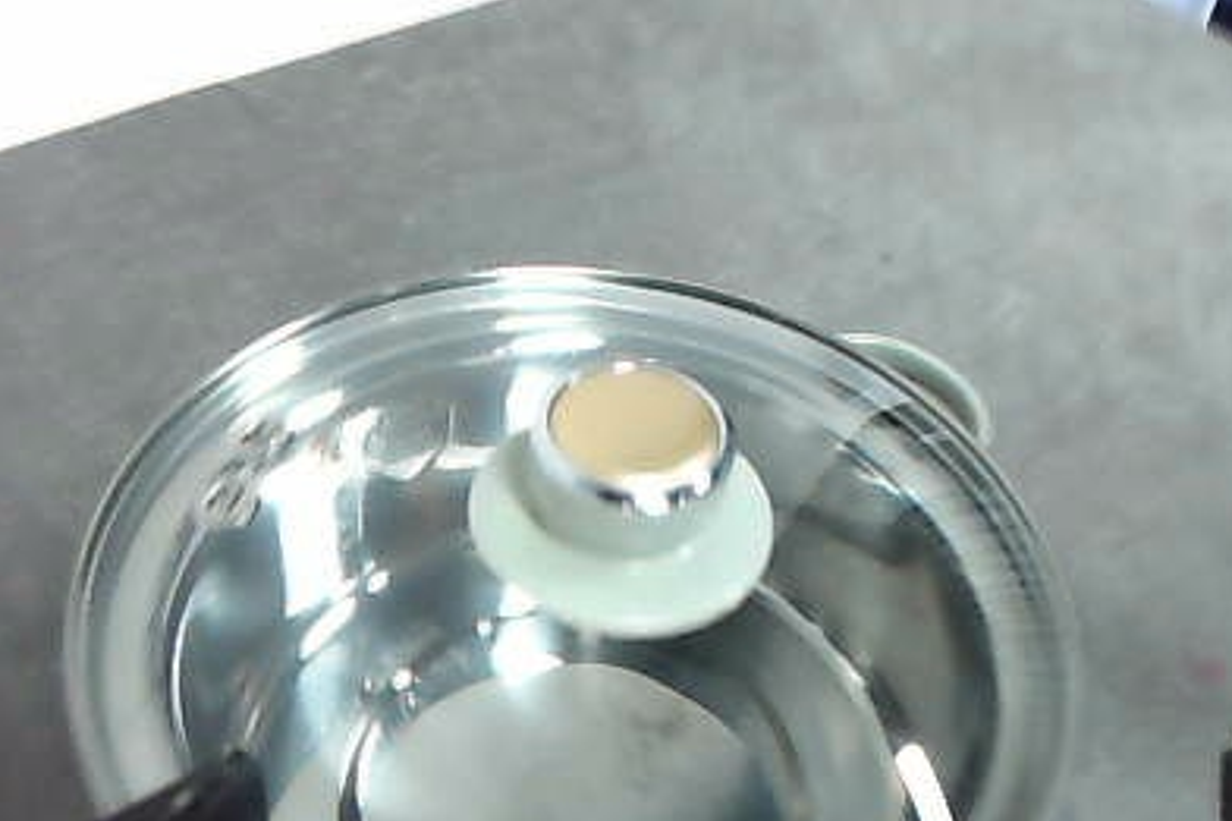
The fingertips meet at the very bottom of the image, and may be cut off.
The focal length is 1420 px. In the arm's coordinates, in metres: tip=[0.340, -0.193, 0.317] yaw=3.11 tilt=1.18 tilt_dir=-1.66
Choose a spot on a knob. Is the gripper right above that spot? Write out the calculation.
Knob: pixel (620, 498)
Where the gripper would land: below the image
Gap right in the image ≈ -0.014 m
Gap up in the image ≈ 0.146 m
Image right, in the arm's axes = (cos(yaw), sin(yaw)) = (cos(3.11), sin(3.11)) = (-1.000, 0.032)
Image up, in the arm's axes = (-sin(yaw), cos(yaw)) = (-0.032, -1.000)
Move = gap right × image right + gap up × image up = -0.014 × (-1.000, 0.032) + 0.146 × (-0.032, -1.000) = (0.009, -0.146) m
Target = tip + move = (0.340, -0.193) + (0.009, -0.146) = (0.349, -0.339) m
Distance to move = √(0.009² + (-0.146)²) = 0.146 m
Lined up (within 0.02 m)? 0.146 ≥ 0.02, so no
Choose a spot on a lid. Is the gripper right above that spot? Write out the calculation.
Lid: pixel (319, 564)
Where the gripper would land: below the image
Gap right in the image ≈ -0.094 m
Gap up in the image ≈ 0.193 m
Image right, in the arm's axes = (cos(yaw), sin(yaw)) = (cos(3.11), sin(3.11)) = (-1.000, 0.032)
Image up, in the arm's axes = (-sin(yaw), cos(yaw)) = (-0.032, -1.000)
Move = gap right × image right + gap up × image up = -0.094 × (-1.000, 0.032) + 0.193 × (-0.032, -1.000) = (0.088, -0.196) m
Target = tip + move = (0.340, -0.193) + (0.088, -0.196) = (0.428, -0.389) m
Distance to move = √(0.088² + (-0.196)²) = 0.215 m
Lined up (within 0.02 m)? 0.215 ≥ 0.02, so no
